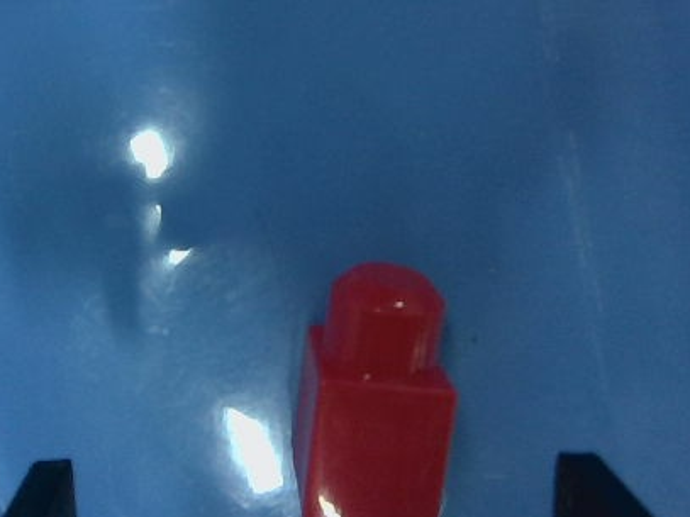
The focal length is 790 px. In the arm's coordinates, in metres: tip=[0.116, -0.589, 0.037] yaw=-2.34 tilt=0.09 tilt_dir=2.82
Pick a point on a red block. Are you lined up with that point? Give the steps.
Red block: at (377, 397)
Going straight down, the gripper lands at: (299, 422)
Gap right in the image ≈ 0.016 m
Gap up in the image ≈ 0.009 m
Image right, in the arm's axes = (cos(yaw), sin(yaw)) = (cos(-2.34), sin(-2.34)) = (-0.696, -0.718)
Image up, in the arm's axes = (-sin(yaw), cos(yaw)) = (0.718, -0.696)
Move = gap right × image right + gap up × image up = 0.016 × (-0.696, -0.718) + 0.009 × (0.718, -0.696) = (-0.005, -0.018) m
Target = tip + move = (0.116, -0.589) + (-0.005, -0.018) = (0.111, -0.607) m
Length of the move = √((-0.005)² + (-0.018)²) = 0.019 m
Lined up (within 0.02 m)? 0.019 < 0.02, so yes
